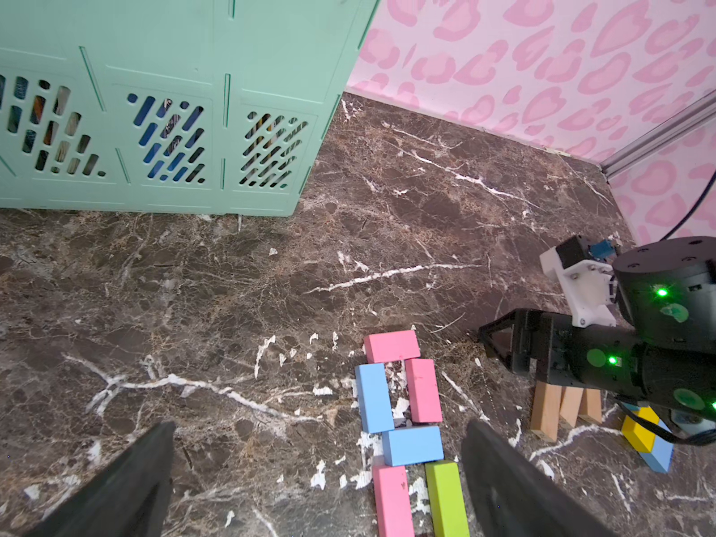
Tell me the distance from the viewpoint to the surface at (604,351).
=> 29.5 cm.
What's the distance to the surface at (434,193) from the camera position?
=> 48.5 cm.
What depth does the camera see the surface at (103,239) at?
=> 26.1 cm.
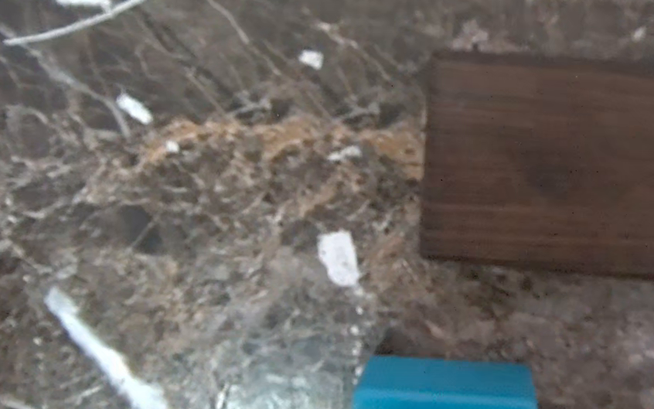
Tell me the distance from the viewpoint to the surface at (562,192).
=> 7.1 cm.
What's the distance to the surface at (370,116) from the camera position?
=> 9.3 cm.
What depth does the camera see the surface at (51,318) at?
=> 11.6 cm.
